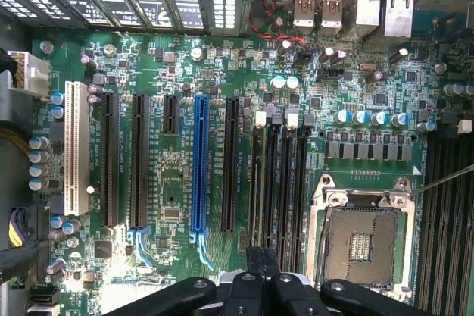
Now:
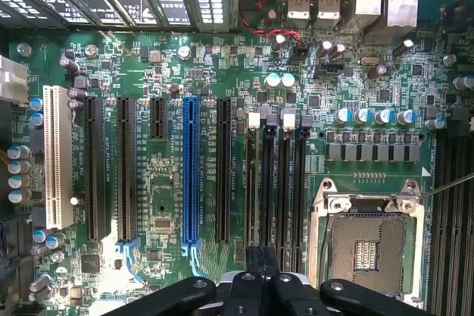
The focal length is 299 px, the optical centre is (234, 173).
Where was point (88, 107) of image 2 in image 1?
[106, 102]
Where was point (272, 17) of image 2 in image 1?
[280, 23]
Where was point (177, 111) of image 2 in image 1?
[188, 109]
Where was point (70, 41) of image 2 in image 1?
[90, 40]
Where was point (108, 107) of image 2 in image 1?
[124, 103]
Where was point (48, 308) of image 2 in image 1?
[61, 290]
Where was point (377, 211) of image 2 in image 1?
[371, 206]
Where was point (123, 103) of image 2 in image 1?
[138, 99]
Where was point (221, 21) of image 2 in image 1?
[232, 26]
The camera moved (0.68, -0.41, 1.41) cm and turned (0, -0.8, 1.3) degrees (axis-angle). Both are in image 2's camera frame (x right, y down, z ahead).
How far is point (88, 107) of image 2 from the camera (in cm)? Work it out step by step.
Match in image 1: (106, 102)
Lens distortion: small
Without the rotation = (106, 102) rotated by (0, 0.8, -1.3) degrees = (109, 105)
Disparity in x = 109 − 88 = 21 px
Pixels from centre = 109 − 234 = -125 px
Depth = (focal length × move right − pixels from centre × move ahead) ÷ disparity = (299 × 0.68 − (-125) × 1.41) ÷ 21 = (203.32 − (-176.25)) ÷ 21 = 379.57 ÷ 21 = 18.1 cm
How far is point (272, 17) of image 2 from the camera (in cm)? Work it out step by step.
Match in image 1: (280, 23)
Lens distortion: small
Without the rotation = (280, 23) rotated by (0, 0.8, -1.3) degrees = (281, 22)
Disparity in x = 281 − 272 = 9 px, too small to triangulate
Estimated depth ≈ 17.4 cm
